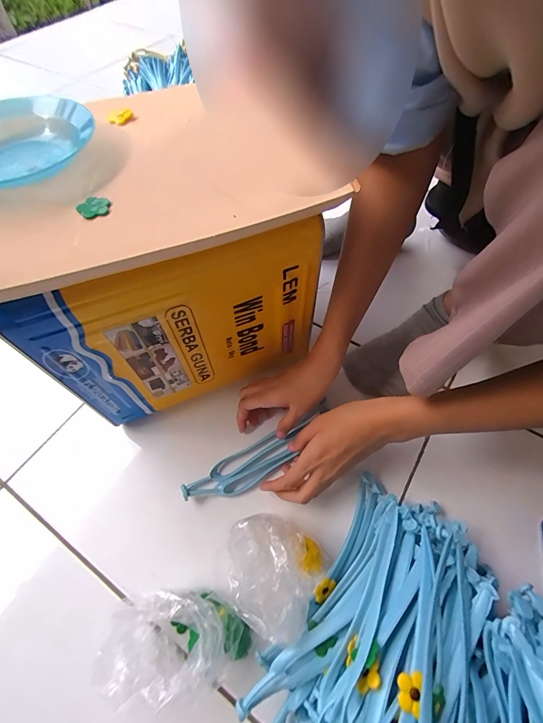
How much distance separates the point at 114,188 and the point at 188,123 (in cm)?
10.9

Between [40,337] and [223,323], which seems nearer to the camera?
[40,337]

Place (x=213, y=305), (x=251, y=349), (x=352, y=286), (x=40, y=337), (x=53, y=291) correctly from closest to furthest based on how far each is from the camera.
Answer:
1. (x=53, y=291)
2. (x=40, y=337)
3. (x=213, y=305)
4. (x=352, y=286)
5. (x=251, y=349)

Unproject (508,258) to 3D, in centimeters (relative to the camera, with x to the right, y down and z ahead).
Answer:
(14.9, -6.5, 21.0)

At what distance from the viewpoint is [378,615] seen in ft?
0.844

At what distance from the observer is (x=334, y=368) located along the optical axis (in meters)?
0.350

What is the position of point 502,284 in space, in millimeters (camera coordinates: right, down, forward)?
(162, -54, 234)

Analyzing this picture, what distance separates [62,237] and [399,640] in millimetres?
383

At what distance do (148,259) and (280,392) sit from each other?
7.65 inches

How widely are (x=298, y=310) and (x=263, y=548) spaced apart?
0.227 m

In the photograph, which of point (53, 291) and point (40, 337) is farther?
point (40, 337)

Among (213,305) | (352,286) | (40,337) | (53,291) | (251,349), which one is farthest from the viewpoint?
(251,349)

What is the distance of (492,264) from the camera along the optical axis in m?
0.228

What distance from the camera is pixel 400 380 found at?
41.7cm

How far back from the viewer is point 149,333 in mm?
293

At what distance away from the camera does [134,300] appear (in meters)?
0.258

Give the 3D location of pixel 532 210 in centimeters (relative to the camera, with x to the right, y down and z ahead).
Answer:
(13.8, -8.0, 17.6)

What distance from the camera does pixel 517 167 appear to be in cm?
19.2

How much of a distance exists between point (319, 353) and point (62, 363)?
239 mm

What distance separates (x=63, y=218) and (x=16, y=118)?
14.6 centimetres

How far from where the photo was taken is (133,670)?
0.919 ft

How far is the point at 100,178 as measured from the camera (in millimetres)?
271
